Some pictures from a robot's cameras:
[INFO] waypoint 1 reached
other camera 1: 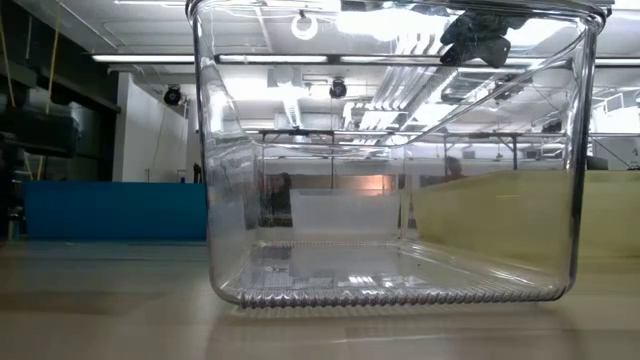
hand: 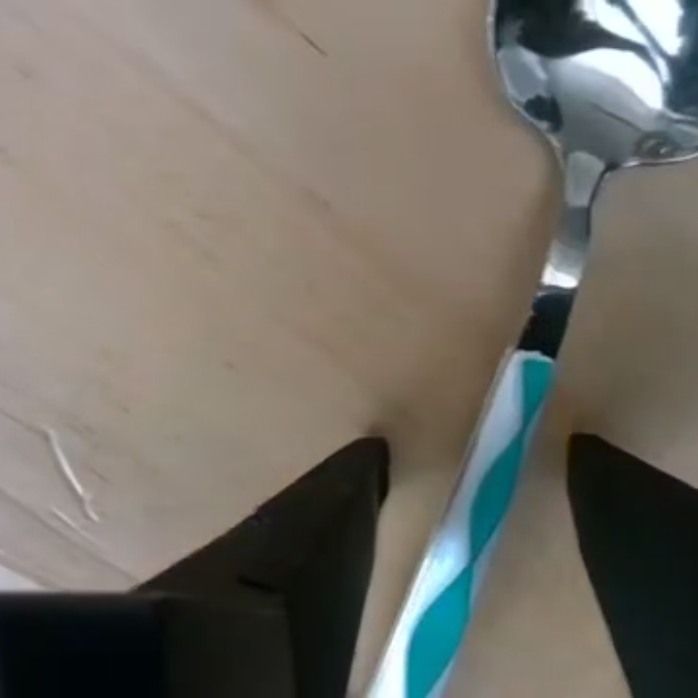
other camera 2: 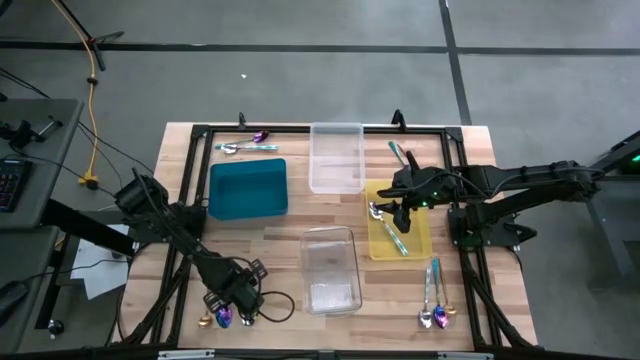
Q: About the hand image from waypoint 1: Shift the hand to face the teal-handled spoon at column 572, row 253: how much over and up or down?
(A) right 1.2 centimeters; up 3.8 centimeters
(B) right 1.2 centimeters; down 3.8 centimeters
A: (A) right 1.2 centimeters; up 3.8 centimeters
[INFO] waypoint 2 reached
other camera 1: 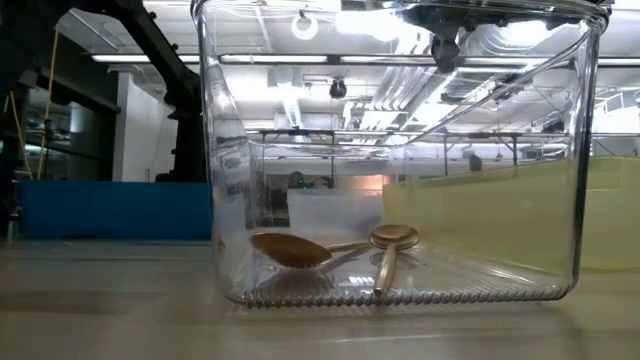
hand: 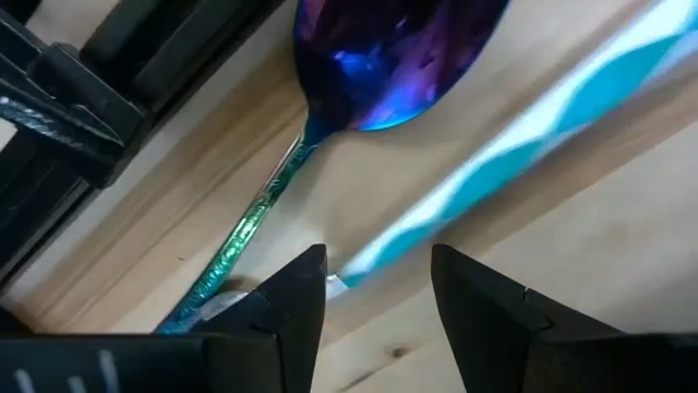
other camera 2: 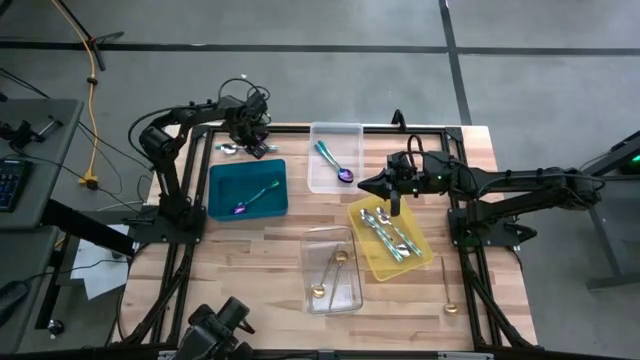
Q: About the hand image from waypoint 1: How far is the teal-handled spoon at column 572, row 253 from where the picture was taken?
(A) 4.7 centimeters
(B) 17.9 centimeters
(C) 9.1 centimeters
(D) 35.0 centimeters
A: (C) 9.1 centimeters
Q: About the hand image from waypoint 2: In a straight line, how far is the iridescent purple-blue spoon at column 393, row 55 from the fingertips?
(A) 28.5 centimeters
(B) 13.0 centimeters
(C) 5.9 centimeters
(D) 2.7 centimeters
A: (C) 5.9 centimeters
